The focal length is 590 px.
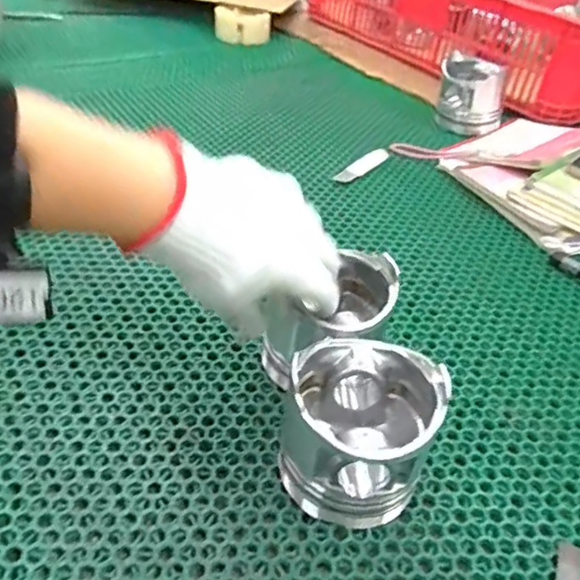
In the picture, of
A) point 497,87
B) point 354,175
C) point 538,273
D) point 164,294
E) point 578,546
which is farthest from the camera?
point 497,87

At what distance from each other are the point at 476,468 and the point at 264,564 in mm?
159

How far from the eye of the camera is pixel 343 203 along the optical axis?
0.652 metres

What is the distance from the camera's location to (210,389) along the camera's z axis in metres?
0.433

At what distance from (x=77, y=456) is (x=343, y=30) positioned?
958 mm

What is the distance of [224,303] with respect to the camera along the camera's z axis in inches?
12.97

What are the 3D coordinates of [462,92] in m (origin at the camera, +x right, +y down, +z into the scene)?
(0.232, -0.265, 0.795)

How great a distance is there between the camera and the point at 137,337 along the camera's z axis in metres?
0.468

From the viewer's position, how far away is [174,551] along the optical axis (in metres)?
0.341

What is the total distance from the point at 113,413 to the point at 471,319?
1.022 ft

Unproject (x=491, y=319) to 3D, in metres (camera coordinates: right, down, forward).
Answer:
(0.179, 0.026, 0.527)

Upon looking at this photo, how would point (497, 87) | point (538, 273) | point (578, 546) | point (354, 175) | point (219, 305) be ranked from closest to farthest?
point (219, 305), point (578, 546), point (538, 273), point (354, 175), point (497, 87)

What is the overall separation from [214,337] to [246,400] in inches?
2.75

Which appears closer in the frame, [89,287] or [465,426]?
[465,426]

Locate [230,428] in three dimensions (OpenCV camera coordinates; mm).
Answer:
(-41, 96, 409)

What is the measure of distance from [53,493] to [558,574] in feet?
0.996

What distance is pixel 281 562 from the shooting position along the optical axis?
34.1cm

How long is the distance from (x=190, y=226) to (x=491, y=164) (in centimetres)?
52.2

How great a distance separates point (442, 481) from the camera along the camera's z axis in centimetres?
39.2

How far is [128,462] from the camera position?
0.383 metres

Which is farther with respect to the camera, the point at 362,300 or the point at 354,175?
the point at 354,175

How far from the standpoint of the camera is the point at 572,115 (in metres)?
0.863

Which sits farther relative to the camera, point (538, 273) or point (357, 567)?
point (538, 273)
